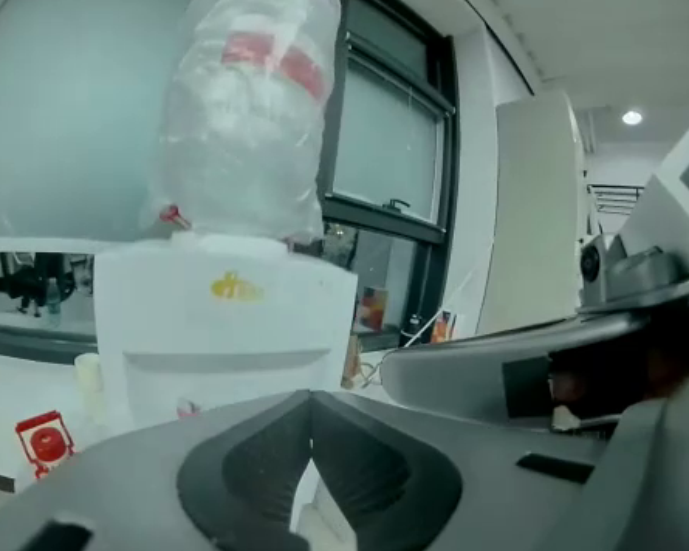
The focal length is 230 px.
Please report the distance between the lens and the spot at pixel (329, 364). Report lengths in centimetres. Around 30.5 centimetres.
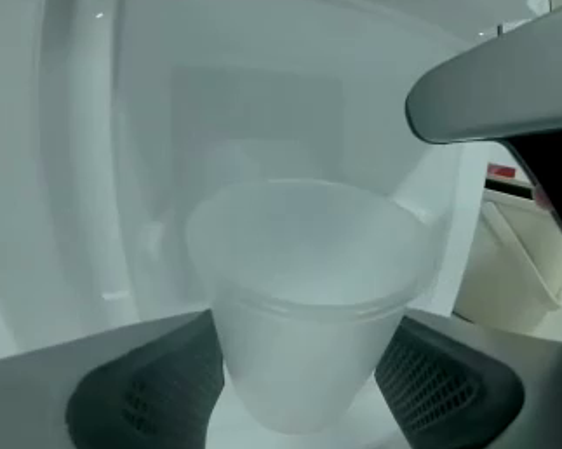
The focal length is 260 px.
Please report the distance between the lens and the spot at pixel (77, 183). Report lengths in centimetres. Around 9.8 centimetres.
